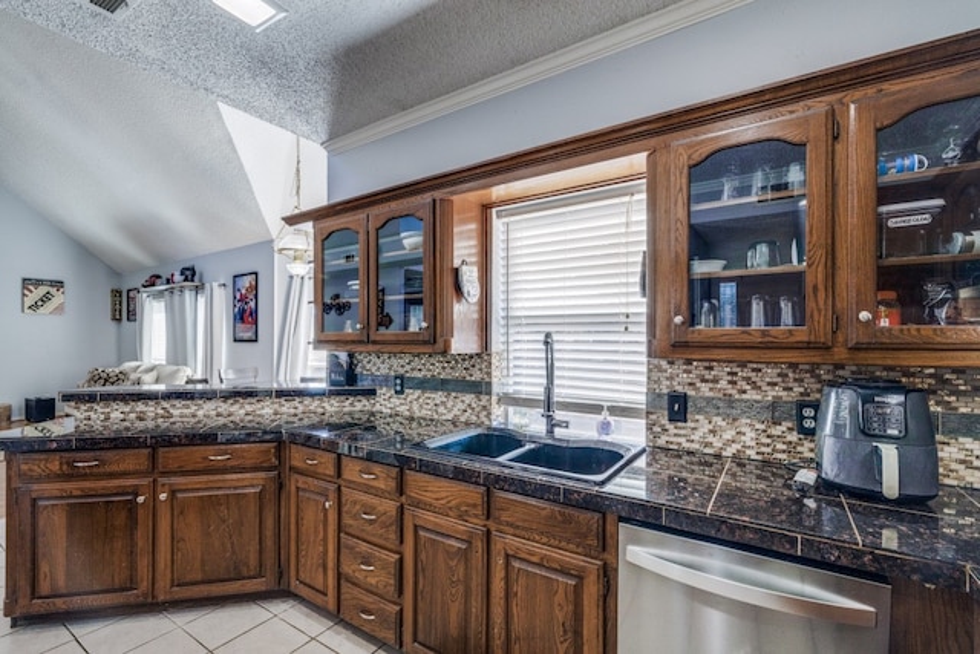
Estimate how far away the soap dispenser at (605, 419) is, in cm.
211.3
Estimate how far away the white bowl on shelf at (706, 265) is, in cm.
158.8
